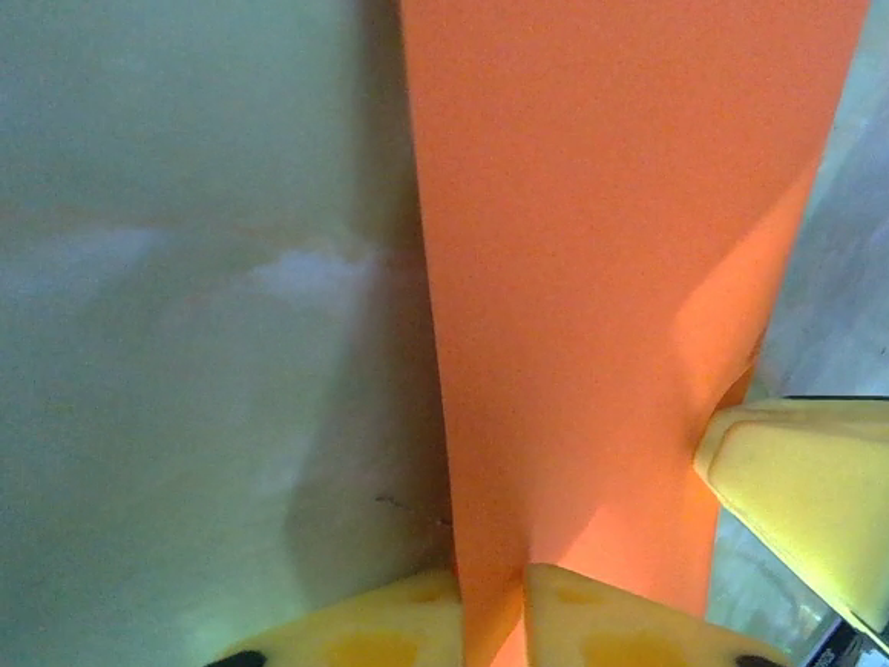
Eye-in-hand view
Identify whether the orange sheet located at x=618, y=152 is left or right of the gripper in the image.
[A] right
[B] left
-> A
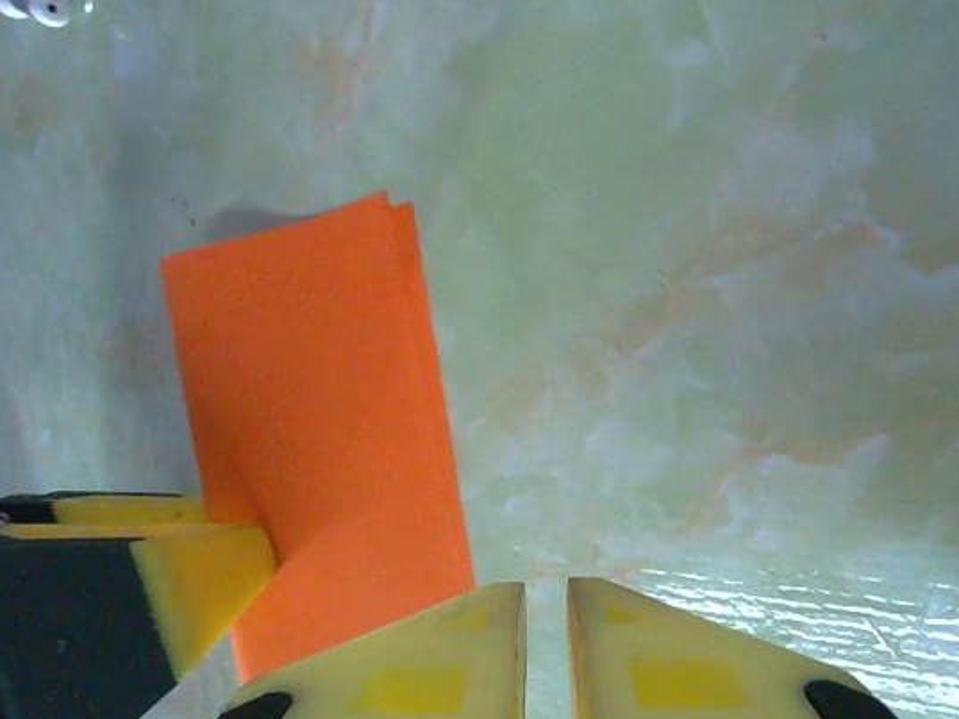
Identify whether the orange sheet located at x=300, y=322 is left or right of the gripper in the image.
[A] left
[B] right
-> A
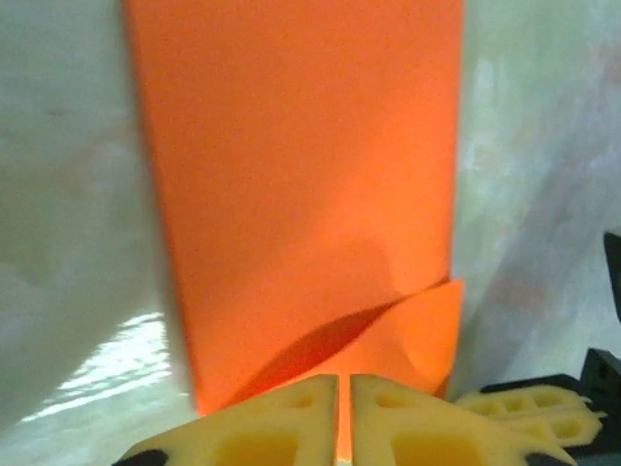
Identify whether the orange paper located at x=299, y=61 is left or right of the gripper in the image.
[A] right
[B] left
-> B
